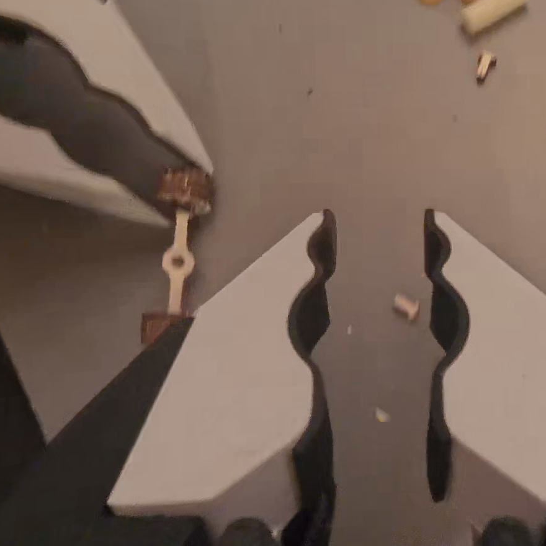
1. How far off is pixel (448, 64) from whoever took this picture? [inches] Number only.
7.3
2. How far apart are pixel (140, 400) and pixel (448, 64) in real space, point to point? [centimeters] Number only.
17.0
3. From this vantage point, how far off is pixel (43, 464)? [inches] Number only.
3.0
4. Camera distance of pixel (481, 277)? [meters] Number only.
0.097
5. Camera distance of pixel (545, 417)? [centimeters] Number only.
6.7
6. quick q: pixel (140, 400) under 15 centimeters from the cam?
Yes
